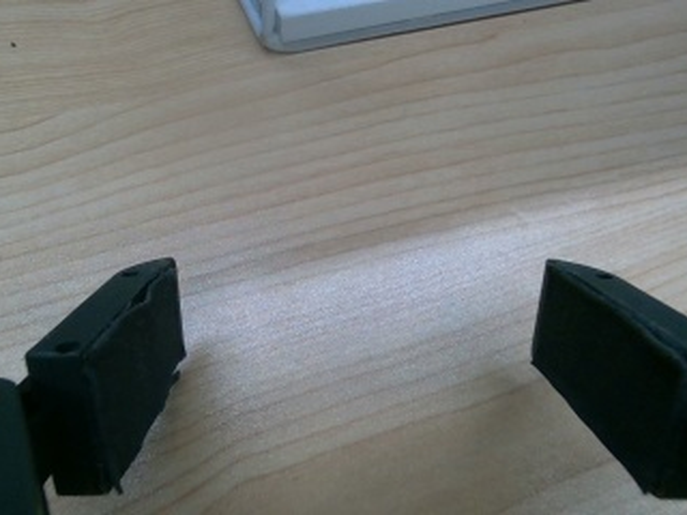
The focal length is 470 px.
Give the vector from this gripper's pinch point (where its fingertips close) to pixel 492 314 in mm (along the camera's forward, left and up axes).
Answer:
(4, -35, -7)

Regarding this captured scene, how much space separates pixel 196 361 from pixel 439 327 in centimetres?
5.8

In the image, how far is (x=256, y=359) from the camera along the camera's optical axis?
0.349 feet

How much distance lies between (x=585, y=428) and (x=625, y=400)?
0.035 meters

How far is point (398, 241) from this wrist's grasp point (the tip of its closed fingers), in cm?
2.2

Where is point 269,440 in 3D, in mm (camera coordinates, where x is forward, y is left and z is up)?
(98, 16, -39)

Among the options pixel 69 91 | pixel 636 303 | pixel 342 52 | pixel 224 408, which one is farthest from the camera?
pixel 342 52

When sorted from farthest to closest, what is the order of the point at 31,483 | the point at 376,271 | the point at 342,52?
the point at 342,52, the point at 376,271, the point at 31,483

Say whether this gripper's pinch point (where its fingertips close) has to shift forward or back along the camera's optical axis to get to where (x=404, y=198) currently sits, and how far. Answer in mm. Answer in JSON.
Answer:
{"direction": "forward", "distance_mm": 21}

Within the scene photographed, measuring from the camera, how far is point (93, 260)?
0.379 feet

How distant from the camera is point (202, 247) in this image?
0.120 meters

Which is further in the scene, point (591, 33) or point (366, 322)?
point (591, 33)

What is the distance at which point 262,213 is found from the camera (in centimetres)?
12.8

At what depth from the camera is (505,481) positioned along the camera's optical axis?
0.098 metres

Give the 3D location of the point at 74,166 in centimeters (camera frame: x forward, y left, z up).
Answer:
(13.0, 7.9, 2.7)

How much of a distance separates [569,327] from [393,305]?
4.2cm

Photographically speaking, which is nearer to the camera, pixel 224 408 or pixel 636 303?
pixel 636 303

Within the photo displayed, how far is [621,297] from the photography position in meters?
0.079

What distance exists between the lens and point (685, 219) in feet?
0.455

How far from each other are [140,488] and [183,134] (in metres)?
0.099

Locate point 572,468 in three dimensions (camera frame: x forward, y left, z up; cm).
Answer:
(10.0, -4.8, -4.4)

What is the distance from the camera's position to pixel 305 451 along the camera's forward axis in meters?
0.097

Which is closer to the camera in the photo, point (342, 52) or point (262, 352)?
point (262, 352)

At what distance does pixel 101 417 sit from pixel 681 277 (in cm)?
14.0

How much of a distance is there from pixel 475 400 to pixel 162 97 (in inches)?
5.08

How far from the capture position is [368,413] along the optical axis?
103 mm

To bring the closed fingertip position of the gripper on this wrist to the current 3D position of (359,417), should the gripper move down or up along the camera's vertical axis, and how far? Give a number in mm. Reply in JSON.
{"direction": "down", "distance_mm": 27}
